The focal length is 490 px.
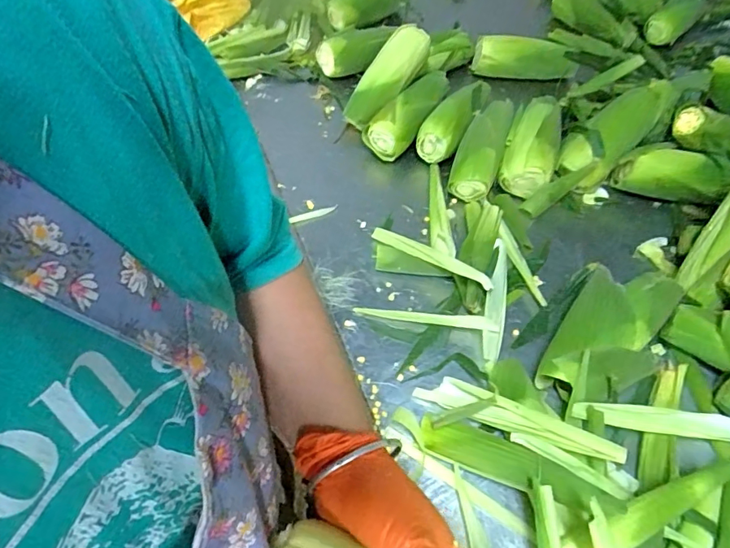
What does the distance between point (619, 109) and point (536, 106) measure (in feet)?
0.404

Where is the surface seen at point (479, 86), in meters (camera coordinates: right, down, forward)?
(0.198, -0.324, 0.854)

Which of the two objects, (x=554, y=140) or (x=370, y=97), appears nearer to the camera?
(x=554, y=140)

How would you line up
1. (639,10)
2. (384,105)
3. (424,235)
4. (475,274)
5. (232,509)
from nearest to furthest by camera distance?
(232,509), (475,274), (424,235), (384,105), (639,10)

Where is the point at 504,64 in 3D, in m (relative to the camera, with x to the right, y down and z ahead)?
(0.262, -0.393, 0.927)

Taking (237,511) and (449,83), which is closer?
(237,511)

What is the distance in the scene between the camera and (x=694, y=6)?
105.2 centimetres

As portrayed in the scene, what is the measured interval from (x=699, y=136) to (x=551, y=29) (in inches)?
17.24

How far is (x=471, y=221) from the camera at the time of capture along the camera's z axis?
72.6 centimetres

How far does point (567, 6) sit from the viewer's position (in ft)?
3.569

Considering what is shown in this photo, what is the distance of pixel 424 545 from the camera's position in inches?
10.59

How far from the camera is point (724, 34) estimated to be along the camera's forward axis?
41.62 inches

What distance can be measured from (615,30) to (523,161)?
50.0 centimetres

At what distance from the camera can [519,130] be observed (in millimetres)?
746

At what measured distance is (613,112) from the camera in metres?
0.762

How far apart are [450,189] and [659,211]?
335 millimetres

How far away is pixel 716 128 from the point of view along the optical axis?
71.0 cm

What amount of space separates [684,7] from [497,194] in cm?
71.3

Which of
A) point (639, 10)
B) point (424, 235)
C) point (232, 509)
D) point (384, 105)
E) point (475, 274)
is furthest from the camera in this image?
point (639, 10)

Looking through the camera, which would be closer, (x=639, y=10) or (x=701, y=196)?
(x=701, y=196)

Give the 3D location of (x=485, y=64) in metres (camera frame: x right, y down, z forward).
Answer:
(0.227, -0.393, 0.928)

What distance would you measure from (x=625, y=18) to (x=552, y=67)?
22.8 centimetres

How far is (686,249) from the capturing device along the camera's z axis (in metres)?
0.670
